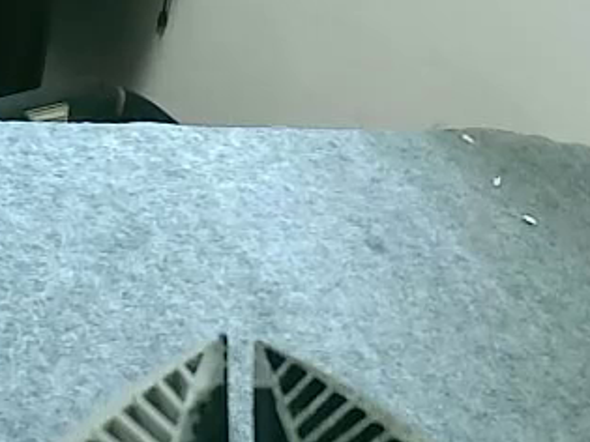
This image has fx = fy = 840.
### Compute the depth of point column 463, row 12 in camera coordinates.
Around 72.8 cm.

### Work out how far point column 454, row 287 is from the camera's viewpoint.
Around 36.6 cm.

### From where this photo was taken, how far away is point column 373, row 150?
Around 44.4 cm.

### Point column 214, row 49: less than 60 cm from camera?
No.

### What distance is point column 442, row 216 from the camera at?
Around 41.0 cm.

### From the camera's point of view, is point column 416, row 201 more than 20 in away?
No.

